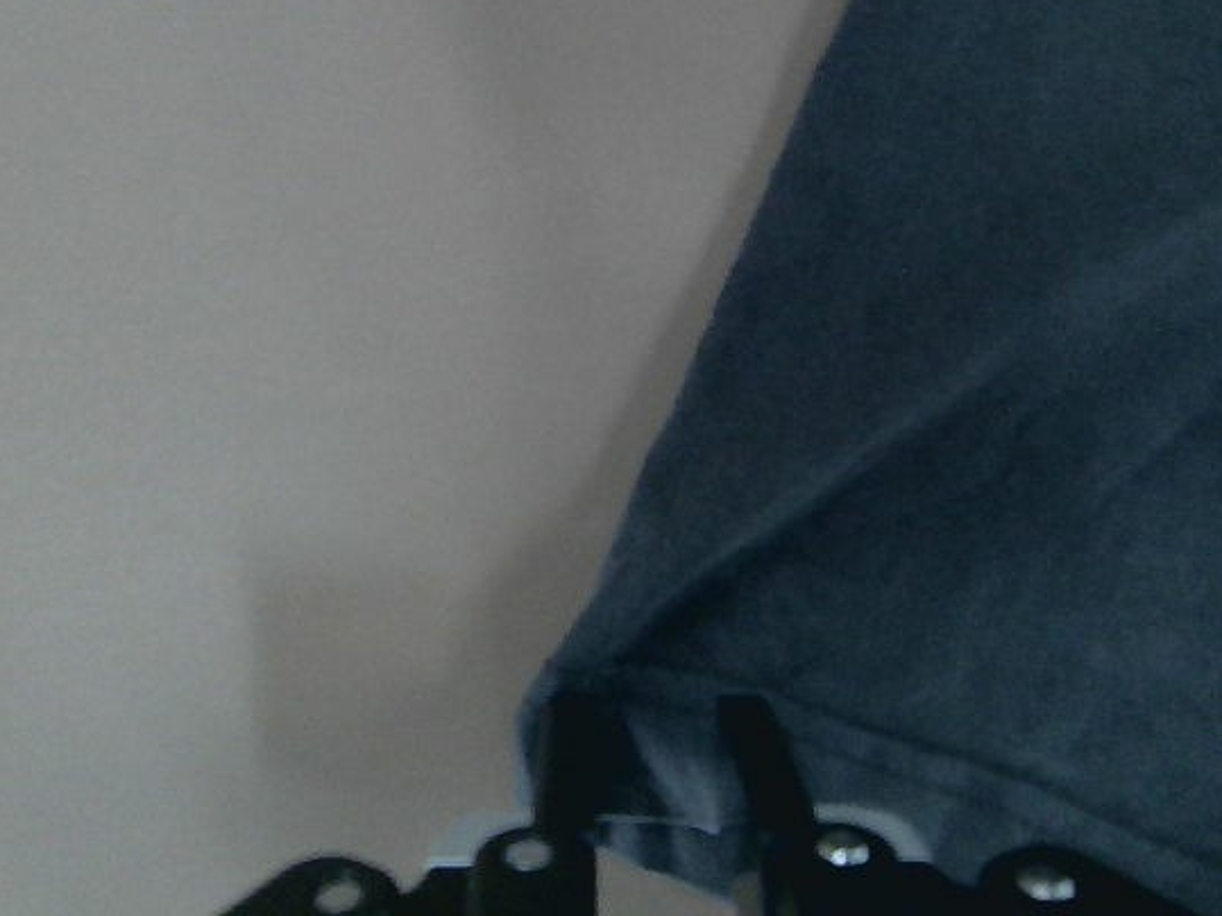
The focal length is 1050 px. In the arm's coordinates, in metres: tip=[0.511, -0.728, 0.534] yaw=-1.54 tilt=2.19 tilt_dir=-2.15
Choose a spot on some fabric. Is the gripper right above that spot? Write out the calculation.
Fabric: pixel (966, 506)
Spot straight below the gripper: (663, 752)
Offset right in the picture ≈ 0.031 m
Offset up in the picture ≈ -0.037 m (as if seen from straight overhead; perspective puts the point's pixel above the landing spot)
Picture right, in the arm's axes = (cos(yaw), sin(yaw)) = (cos(-1.54), sin(-1.54)) = (0.031, -1.000)
Picture up, in the arm's axes = (-sin(yaw), cos(yaw)) = (1.000, 0.031)
Move = offset right · picture right + offset up · picture up = 0.031 · (0.031, -1.000) + (-0.037) · (1.000, 0.031) = (-0.036, -0.032) m
Goal = tip + move = (0.511, -0.728) + (-0.036, -0.032) = (0.475, -0.760) m
Length of the move = √((-0.036)² + (-0.032)²) = 0.048 m
Lined up (within 0.02 m)? 0.048 ≥ 0.02, so no
